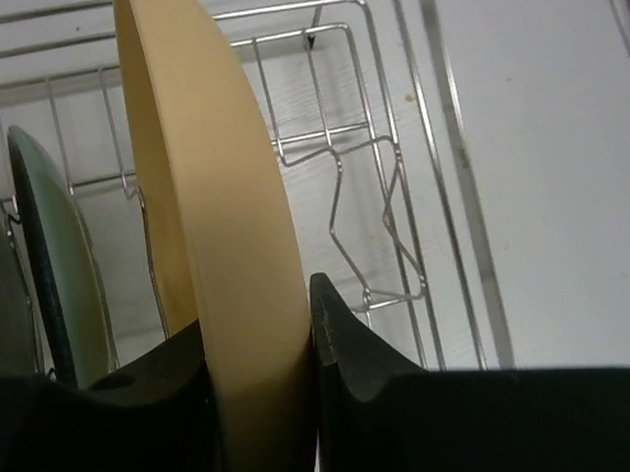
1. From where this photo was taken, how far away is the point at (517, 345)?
roughly 34.7 cm
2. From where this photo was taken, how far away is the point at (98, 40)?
roughly 28.0 cm
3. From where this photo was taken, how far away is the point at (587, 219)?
roughly 35.6 cm
